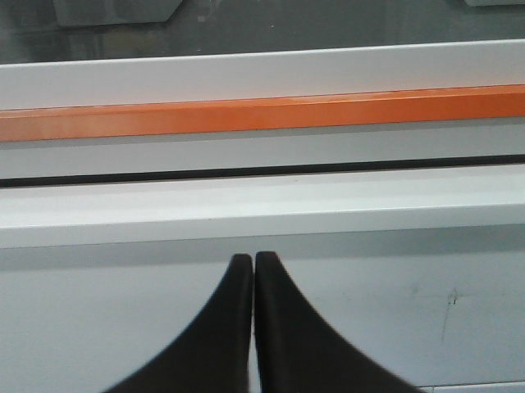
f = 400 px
### Q: fingertip offset to the orange bar at (490, 101) in gripper frame?
19.3 cm to the right, 1.0 cm up, 21.8 cm forward.

